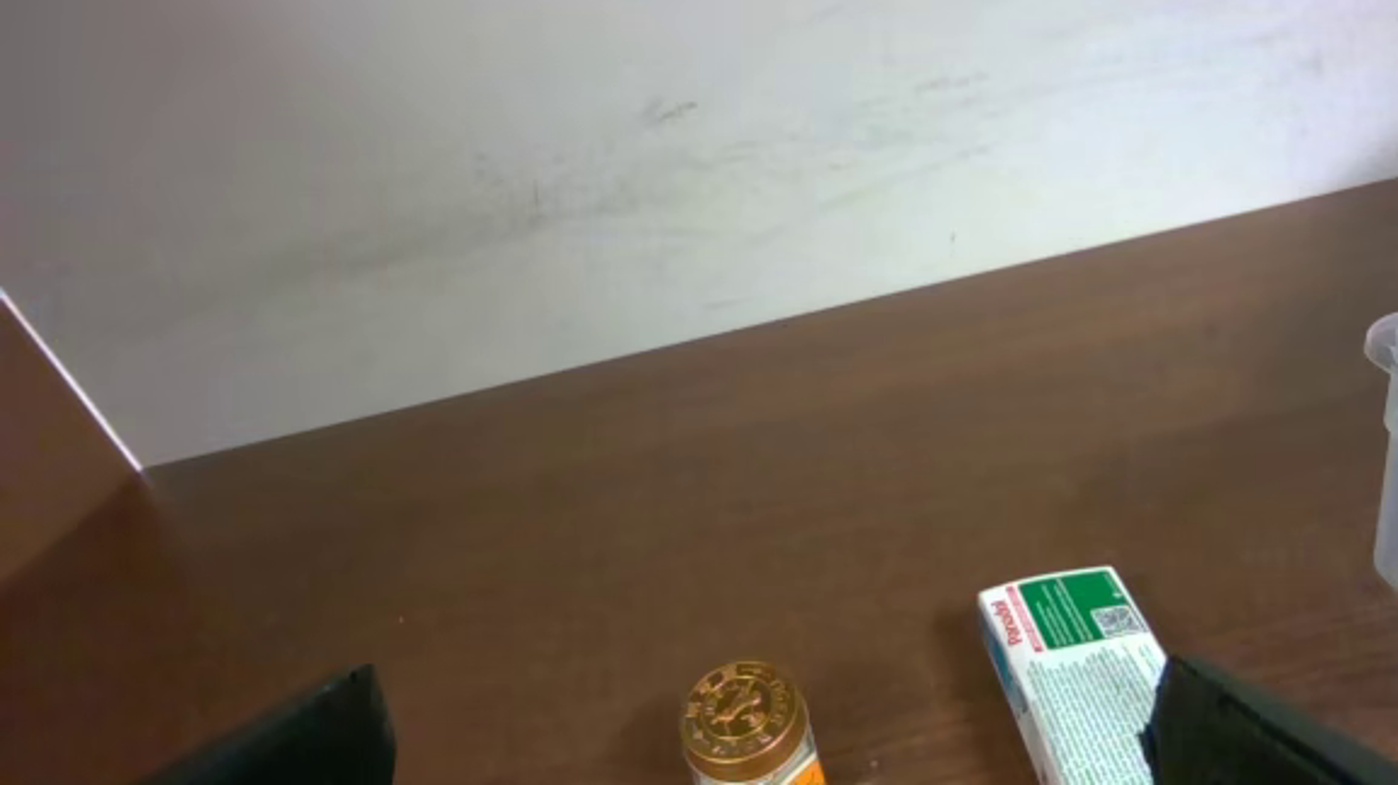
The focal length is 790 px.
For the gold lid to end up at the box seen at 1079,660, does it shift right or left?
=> right
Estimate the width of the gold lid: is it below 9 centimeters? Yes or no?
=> Yes
